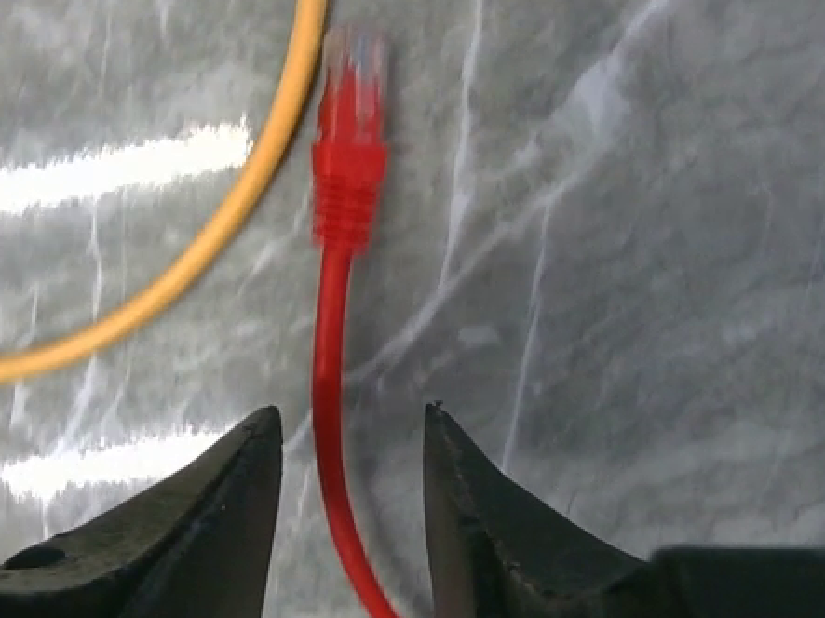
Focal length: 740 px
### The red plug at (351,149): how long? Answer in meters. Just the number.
0.04

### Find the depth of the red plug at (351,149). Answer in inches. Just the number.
6

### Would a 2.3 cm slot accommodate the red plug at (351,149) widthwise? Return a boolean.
true

